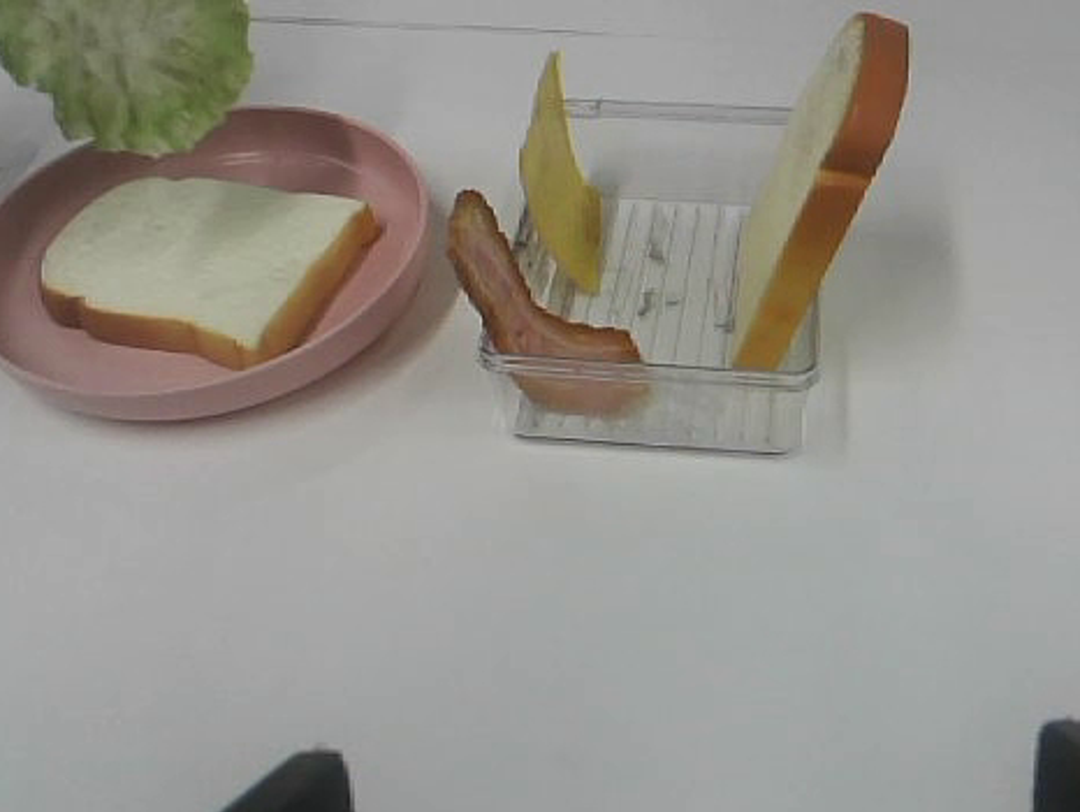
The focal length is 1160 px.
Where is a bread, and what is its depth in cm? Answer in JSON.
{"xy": [216, 267], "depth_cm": 51.5}
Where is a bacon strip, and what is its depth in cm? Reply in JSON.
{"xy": [520, 325], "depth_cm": 45.6}
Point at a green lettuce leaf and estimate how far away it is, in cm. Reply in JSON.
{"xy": [144, 75], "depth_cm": 46.1}
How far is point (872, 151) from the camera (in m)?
0.418
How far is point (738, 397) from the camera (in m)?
0.455
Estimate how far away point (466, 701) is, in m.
0.403
